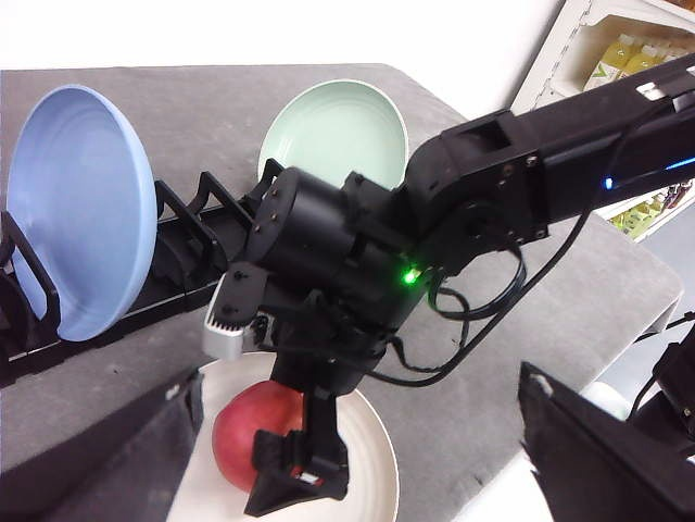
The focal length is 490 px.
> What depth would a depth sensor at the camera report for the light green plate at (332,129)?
About 0.617 m from the camera.
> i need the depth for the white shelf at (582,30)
Roughly 1.476 m.
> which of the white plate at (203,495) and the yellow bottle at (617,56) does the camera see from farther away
It would be the yellow bottle.
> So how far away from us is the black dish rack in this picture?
Its depth is about 0.423 m.
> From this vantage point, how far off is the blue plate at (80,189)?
Its depth is about 0.426 m.
